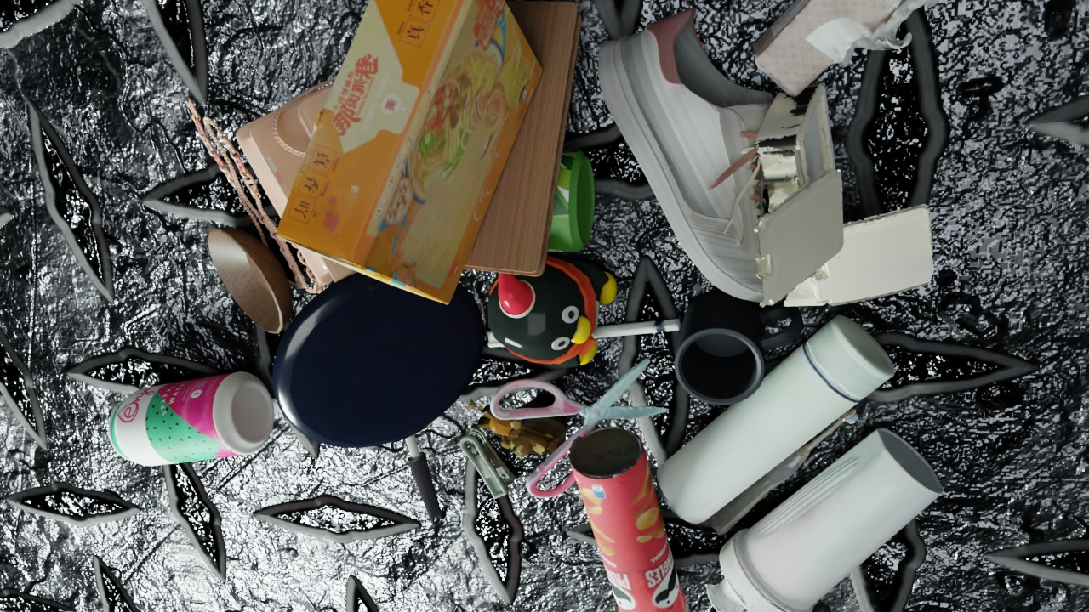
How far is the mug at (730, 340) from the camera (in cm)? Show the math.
Opposite edges: (685, 311), (797, 337)
Real size ~ 9.6 cm
Size in pixels = sqrt((797 - 685)**2 + (337 - 311)**2) = 115 px
Focal length ~ 780 px
Depth = focal length * real size / size in pixels = 780 * 9.6 / 115 = 65.1 cm
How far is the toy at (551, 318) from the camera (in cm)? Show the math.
Opposite edges: (488, 297), (615, 296)
Real size ~ 10.9 cm
Size in pixels = sqrt((615 - 488)**2 + (297 - 296)**2) = 127 px
Depth = focal length * real size / size in pixels = 780 * 10.9 / 127 = 66.9 cm
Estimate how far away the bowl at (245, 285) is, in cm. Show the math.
Opposite edges: (218, 228), (278, 333)
Real size ~ 12.0 cm
Size in pixels = sqrt((278 - 218)**2 + (333 - 228)**2) = 121 px
Depth = focal length * real size / size in pixels = 780 * 12.0 / 121 = 77.4 cm
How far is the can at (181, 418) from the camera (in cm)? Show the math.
Opposite edges: (108, 434), (273, 408)
Real size ~ 18.2 cm
Size in pixels = sqrt((273 - 108)**2 + (434 - 408)**2) = 167 px
Depth = focal length * real size / size in pixels = 780 * 18.2 / 167 = 85.0 cm
